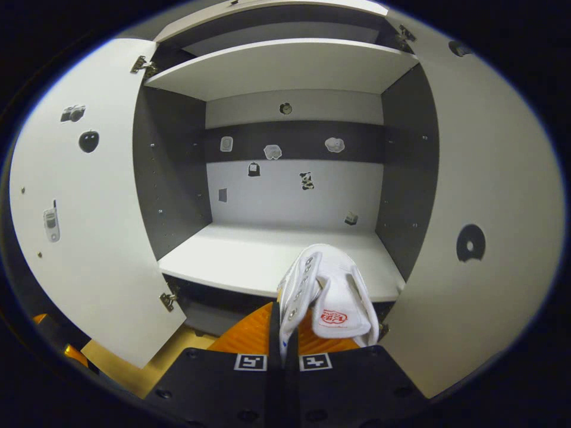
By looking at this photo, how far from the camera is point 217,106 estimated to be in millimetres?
456

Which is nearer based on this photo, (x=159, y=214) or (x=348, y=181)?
(x=159, y=214)

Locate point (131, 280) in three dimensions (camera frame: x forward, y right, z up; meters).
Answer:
(0.237, -0.276, -0.133)

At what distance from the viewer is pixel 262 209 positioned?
0.55 meters

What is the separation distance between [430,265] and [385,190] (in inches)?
11.39

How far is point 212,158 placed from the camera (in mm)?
515

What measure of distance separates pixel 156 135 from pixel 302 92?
38.3cm

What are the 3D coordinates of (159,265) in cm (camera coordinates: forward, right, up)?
(31.7, -26.1, -11.9)

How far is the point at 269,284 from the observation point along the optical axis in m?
0.29

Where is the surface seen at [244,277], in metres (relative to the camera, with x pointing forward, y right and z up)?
(0.306, -0.070, -0.124)

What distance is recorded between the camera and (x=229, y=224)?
55.7 centimetres

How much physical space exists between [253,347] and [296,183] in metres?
0.47

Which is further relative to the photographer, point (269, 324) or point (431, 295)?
point (431, 295)

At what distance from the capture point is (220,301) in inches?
18.00

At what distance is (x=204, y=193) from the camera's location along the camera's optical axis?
0.53m

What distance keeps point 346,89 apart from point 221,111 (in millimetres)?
359

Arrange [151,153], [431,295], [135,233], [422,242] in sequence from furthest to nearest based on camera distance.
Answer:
[151,153] > [135,233] > [422,242] > [431,295]

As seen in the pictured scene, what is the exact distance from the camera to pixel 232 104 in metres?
0.45

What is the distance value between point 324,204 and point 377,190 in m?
0.15

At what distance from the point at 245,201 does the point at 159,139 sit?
313 mm

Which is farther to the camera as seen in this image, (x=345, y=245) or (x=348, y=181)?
(x=348, y=181)

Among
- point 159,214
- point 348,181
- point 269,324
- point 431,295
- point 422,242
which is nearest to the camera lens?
point 269,324

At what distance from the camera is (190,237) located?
45.7 centimetres
